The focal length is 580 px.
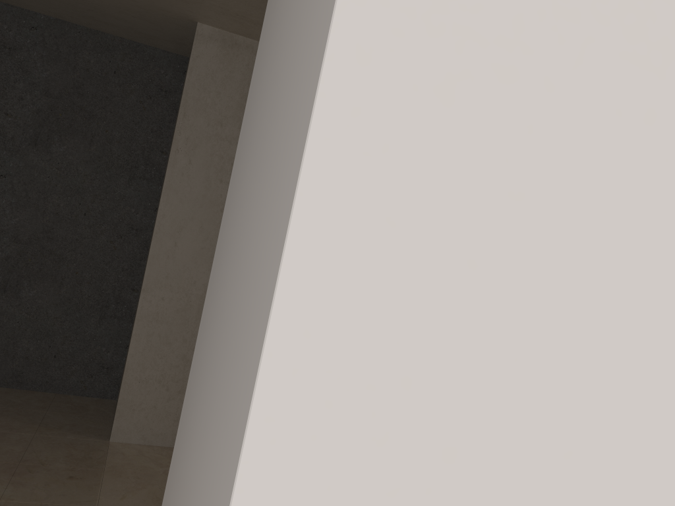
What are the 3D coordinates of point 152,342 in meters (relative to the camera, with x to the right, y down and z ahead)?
(-1.09, 0.53, 3.44)

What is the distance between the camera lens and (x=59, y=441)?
3263 mm

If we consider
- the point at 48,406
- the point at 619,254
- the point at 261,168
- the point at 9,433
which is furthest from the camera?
the point at 48,406

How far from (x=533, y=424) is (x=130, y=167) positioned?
3.87 m

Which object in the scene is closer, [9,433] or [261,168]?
[261,168]

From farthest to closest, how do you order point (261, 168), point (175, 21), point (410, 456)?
point (175, 21) > point (261, 168) > point (410, 456)

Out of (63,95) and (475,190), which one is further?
(63,95)

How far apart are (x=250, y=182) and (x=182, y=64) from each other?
360 centimetres

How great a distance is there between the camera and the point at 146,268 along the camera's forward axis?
134 inches

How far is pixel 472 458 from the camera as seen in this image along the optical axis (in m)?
0.68

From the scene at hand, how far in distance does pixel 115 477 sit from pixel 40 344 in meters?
1.46

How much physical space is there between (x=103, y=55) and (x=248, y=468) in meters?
4.04

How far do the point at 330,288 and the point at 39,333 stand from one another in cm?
396

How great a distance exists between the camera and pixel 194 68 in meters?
3.42

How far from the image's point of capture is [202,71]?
135 inches

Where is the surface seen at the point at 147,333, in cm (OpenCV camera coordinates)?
(-111, 47, 343)

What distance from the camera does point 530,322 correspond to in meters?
0.70

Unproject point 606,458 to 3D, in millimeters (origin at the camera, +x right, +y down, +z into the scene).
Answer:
(341, 261, 743)

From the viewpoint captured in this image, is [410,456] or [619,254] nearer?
[410,456]

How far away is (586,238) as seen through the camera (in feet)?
2.34

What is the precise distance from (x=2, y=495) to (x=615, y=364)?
2745 millimetres

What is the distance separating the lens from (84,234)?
403cm

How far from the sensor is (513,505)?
0.70 meters
